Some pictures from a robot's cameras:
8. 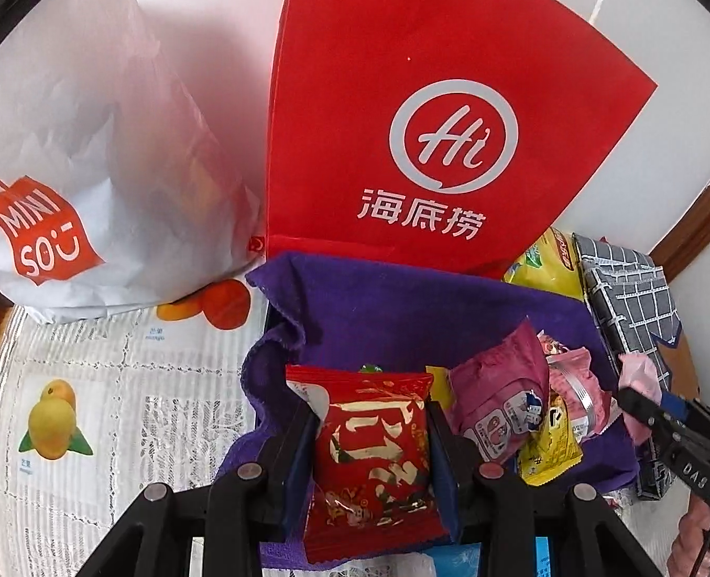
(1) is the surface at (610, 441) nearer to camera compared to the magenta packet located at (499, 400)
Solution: no
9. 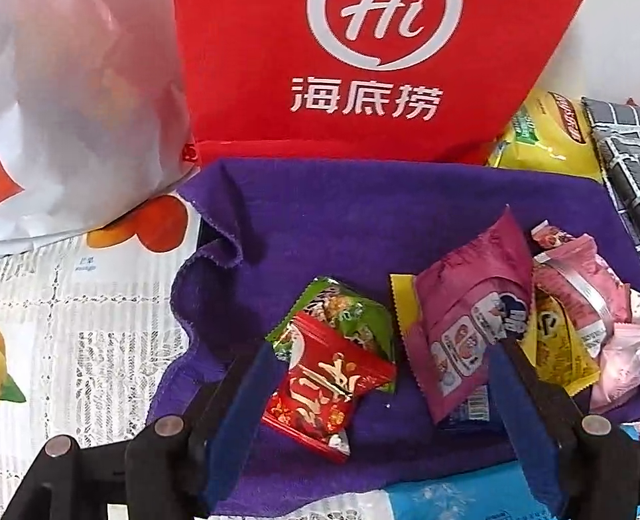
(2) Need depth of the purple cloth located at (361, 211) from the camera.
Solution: approximately 0.297 m
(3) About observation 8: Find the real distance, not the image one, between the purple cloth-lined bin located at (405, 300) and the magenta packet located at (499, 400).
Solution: approximately 0.124 m
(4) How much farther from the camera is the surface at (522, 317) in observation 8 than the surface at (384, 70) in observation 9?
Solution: 0.071 m
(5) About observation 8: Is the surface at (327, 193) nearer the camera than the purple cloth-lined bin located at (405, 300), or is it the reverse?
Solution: the surface at (327, 193)
